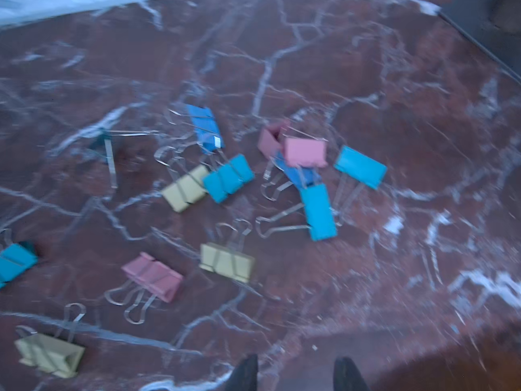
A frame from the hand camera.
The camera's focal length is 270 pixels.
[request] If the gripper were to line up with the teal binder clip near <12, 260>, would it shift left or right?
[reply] Left
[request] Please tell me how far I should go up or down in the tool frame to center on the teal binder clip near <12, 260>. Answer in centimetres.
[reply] 7.4 centimetres down
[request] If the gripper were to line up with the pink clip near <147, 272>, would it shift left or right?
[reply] Left
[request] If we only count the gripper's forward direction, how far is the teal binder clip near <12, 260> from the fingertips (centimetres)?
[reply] About 16.7 centimetres
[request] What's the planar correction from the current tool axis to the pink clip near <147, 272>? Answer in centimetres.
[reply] 14.6 centimetres left, then 7.9 centimetres down
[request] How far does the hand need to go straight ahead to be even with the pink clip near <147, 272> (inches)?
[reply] About 6.1 inches
